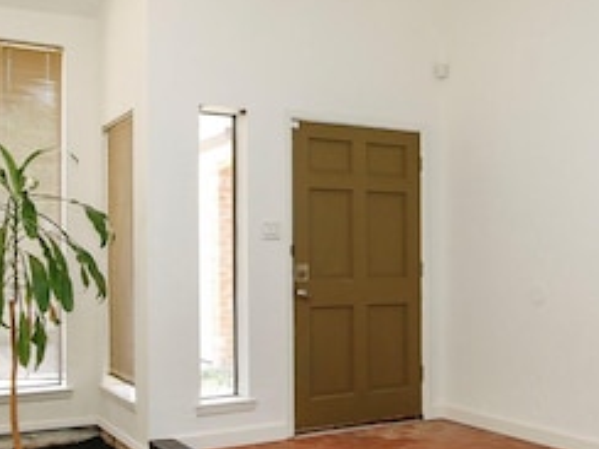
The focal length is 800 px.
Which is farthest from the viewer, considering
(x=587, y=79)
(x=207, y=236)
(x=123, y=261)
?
(x=207, y=236)

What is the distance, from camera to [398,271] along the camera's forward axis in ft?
18.6

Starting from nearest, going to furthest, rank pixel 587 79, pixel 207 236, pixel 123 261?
1. pixel 587 79
2. pixel 123 261
3. pixel 207 236

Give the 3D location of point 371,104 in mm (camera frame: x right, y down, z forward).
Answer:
(514, -828, 5580)

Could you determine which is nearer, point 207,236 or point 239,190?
point 239,190

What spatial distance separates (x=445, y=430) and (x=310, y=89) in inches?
97.0

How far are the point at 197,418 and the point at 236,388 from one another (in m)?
0.37

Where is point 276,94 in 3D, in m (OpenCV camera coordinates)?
(-0.14, -0.83, 5.23)

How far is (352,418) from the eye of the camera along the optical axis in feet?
17.7

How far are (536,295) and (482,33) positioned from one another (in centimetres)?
187

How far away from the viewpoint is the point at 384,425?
18.1 ft

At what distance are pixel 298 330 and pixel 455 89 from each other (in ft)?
6.82

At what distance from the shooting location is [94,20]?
19.6 feet

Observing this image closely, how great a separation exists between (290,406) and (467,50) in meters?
2.75

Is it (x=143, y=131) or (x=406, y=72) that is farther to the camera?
(x=406, y=72)

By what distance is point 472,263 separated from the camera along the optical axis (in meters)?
5.54

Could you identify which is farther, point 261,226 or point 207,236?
point 207,236

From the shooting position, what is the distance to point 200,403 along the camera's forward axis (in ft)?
16.0

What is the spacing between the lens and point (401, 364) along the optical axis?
5633 mm

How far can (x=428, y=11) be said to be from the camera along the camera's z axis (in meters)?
5.85

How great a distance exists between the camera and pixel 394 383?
5.60 m

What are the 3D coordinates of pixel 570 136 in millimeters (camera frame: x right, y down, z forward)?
(1643, -530, 4764)

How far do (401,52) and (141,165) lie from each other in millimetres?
2055
